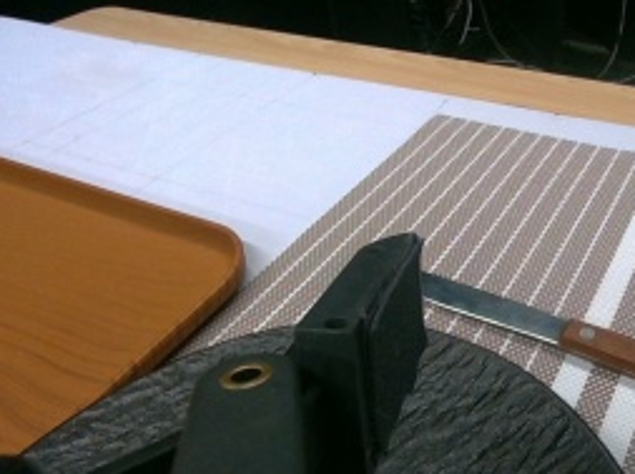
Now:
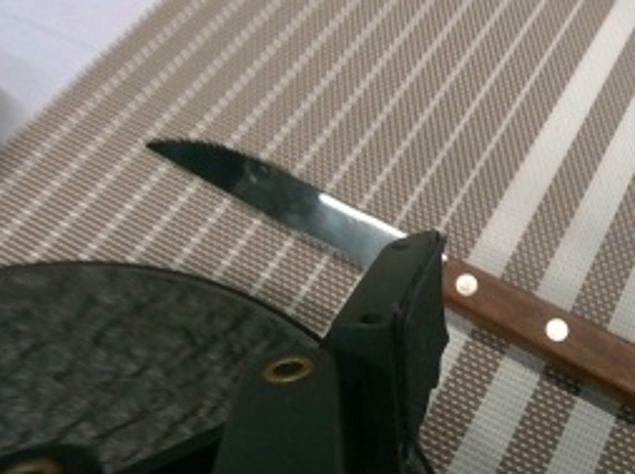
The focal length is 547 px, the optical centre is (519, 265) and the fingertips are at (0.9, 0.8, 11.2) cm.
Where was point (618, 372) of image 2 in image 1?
out of view
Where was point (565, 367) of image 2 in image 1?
out of view
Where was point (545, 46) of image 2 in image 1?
[611, 199]
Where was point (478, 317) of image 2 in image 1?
[597, 353]
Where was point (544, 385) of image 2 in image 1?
out of view
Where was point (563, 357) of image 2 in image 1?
out of view
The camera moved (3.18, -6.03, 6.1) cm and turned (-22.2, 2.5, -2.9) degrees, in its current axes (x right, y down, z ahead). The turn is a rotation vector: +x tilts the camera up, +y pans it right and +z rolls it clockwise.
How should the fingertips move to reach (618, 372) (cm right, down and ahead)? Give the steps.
Same point in image 1: out of view, so can't triangulate
Depth ≈ 13.8 cm
Right of the camera = (x − centre x) × depth ÷ focal length = (618 − 519) × 13.8 ÷ 547 = 2.5 cm
Down from the camera = (y − centre y) × depth ÷ focal length = (372 − 265) × 13.8 ÷ 547 = 2.7 cm
Offset = (right, down, depth) − fingertips = (2.5, 2.7, 13.8) − (0.9, 0.8, 11.2) = (1.6, 1.9, 2.6) cm
Would closing now pinch that exact spot? no
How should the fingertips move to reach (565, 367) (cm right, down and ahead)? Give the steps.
Same point in image 1: out of view, so can't triangulate
Depth ≈ 14.1 cm
Right of the camera = (x − centre x) × depth ÷ focal length = (565 − 519) × 14.1 ÷ 547 = 1.2 cm
Down from the camera = (y − centre y) × depth ÷ focal length = (367 − 265) × 14.1 ÷ 547 = 2.6 cm
Offset = (right, down, depth) − fingertips = (1.2, 2.6, 14.1) − (0.9, 0.8, 11.2) = (0.3, 1.8, 2.9) cm
Would closing now pinch that exact spot? no
